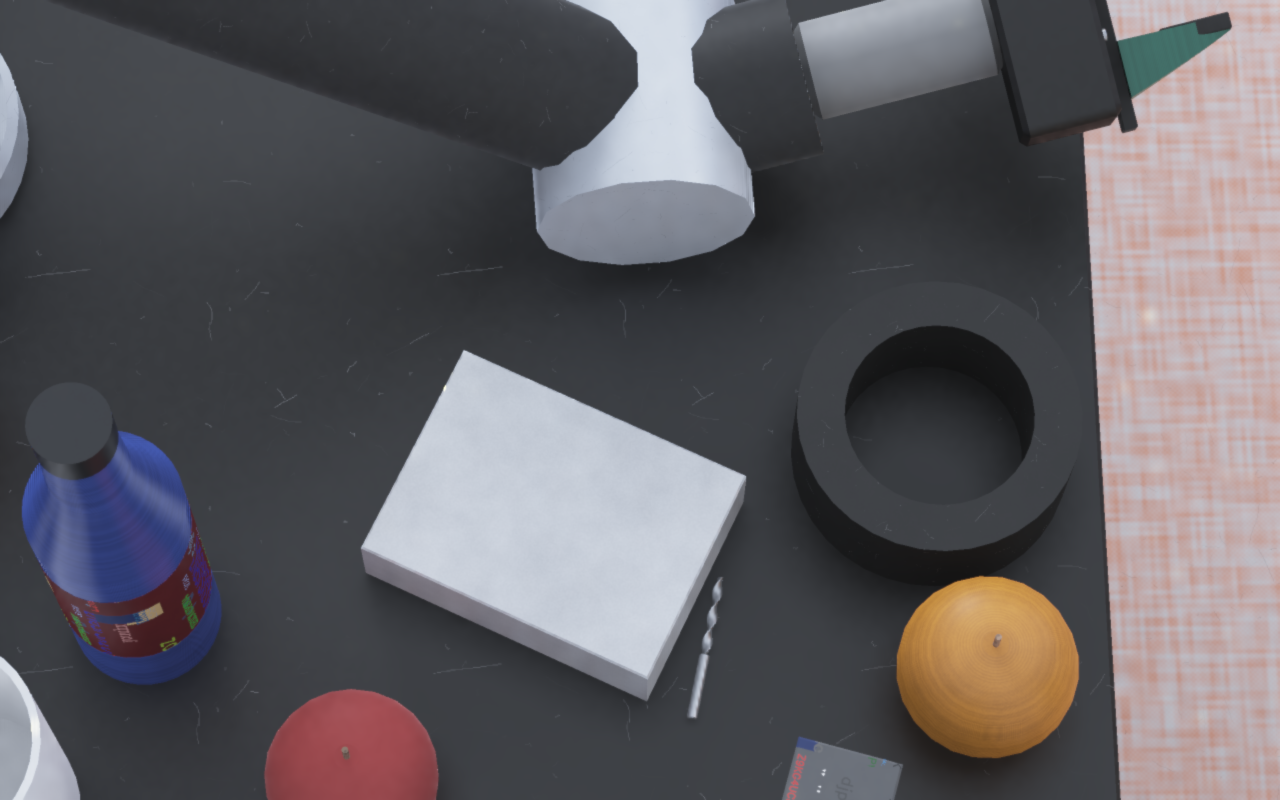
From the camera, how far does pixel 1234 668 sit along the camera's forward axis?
2218 mm

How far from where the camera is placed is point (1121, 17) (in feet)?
7.763

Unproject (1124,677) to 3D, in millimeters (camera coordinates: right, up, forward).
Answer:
(296, -169, 2216)

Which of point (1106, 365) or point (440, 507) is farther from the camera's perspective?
point (1106, 365)

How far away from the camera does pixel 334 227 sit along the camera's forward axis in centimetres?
152.6

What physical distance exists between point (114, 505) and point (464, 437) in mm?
201

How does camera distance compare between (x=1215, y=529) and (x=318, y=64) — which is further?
(x=1215, y=529)

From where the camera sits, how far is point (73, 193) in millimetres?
1530

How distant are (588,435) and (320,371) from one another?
0.404 ft

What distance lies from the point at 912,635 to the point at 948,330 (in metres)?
0.131

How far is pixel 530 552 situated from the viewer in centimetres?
144.2

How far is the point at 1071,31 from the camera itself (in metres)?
1.440

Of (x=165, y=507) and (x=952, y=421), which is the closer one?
(x=165, y=507)

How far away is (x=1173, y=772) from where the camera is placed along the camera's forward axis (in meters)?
2.196

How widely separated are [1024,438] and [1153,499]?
78.9cm

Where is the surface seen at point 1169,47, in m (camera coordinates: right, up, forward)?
(0.213, 0.142, 1.460)

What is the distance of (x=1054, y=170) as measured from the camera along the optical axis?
153.8 cm

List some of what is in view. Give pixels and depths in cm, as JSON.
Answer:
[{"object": "box", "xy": [554, 524], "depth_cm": 144.6}]
